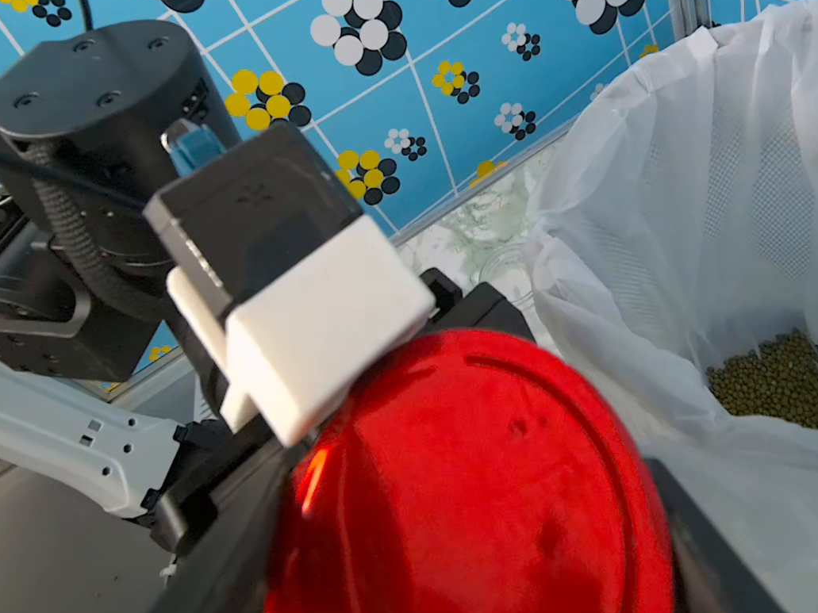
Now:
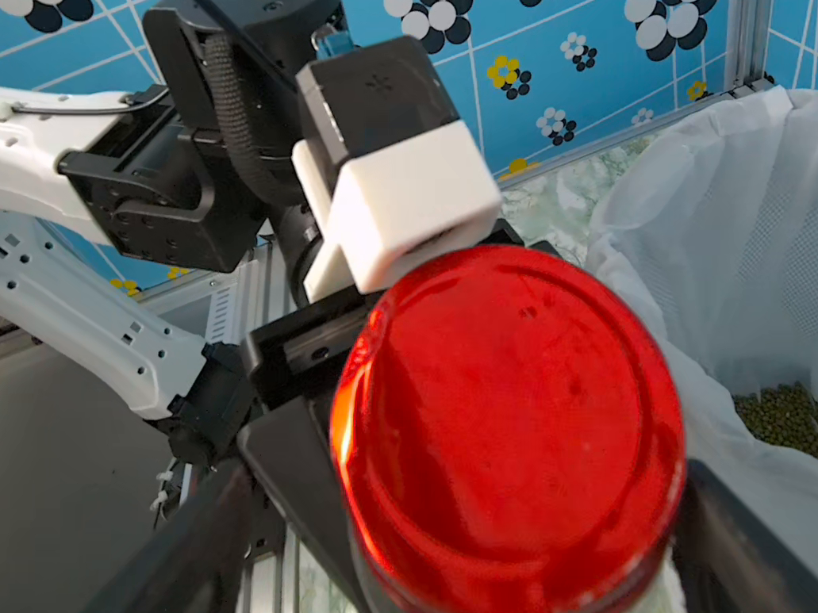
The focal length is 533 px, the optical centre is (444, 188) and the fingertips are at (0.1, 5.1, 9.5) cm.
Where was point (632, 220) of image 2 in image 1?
[569, 199]
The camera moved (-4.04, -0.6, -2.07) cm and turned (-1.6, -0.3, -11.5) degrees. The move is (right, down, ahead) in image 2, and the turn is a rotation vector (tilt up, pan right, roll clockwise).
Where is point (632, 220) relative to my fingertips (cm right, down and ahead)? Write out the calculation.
In image 1: (569, 199)
Lens distortion: small
Without the rotation = (569, 199) rotated by (1.6, 0.3, 11.5) degrees = (569, 209)
Disparity in x = 569 - 632 = -63 px
Pixels from centre = 569 - 444 = 125 px
Depth = (focal length · move right - pixels from centre · move ahead) / disparity = (533 · (-4.04) - 125 · (-2.07)) / (-63) = (-2153.32 - (-258.75)) / (-63) = -1894.57 / (-63) = 30.1 cm
Right of the camera = (x - centre x) · depth / focal length = (632 - 444) · 30.1 / 533 = 10.6 cm
Down from the camera = (y - centre y) · depth / focal length = (220 - 188) · 30.1 / 533 = 1.8 cm
Offset = (right, down, depth) - fingertips = (10.6, 1.8, 30.1) - (0.1, 5.1, 9.5) = (10.5, -3.3, 20.6) cm
If I closed now, would that point be between the fingertips? no
